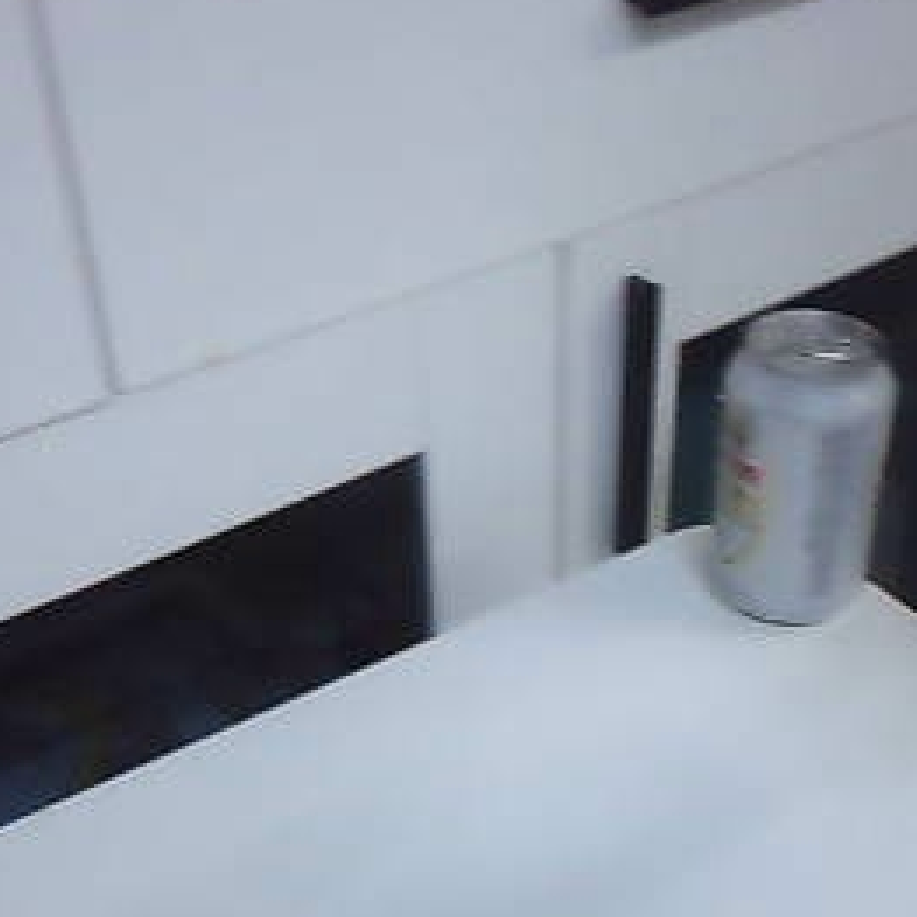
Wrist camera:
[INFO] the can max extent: 124 mm
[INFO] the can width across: 62 mm
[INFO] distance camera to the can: 587 mm
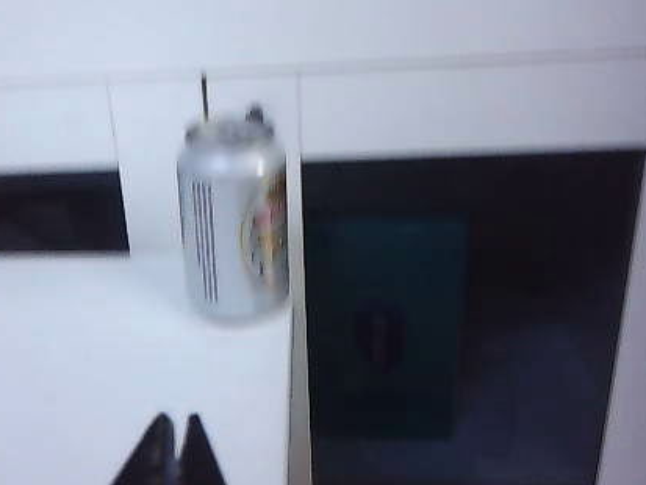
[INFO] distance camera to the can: 395 mm
